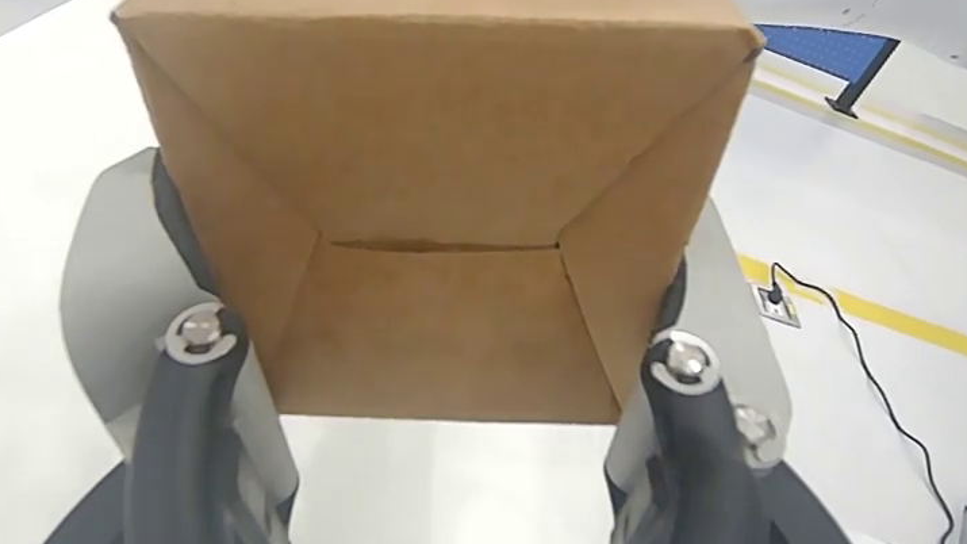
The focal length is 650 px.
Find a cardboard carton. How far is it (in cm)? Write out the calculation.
Pixel: (444, 119)
Opposite edges: (158, 138), (718, 157)
Size in the image = sqrt((718 - 158)^2 + (157 - 138)^2) = 560 px
Actual size ≈ 8.2 cm
Distance from the camera = focal length * actual size / size in the image = 650 * 8.2 / 560 = 9.5 cm
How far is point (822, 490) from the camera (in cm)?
124.9
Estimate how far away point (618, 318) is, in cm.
11.2
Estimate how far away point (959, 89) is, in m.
3.11
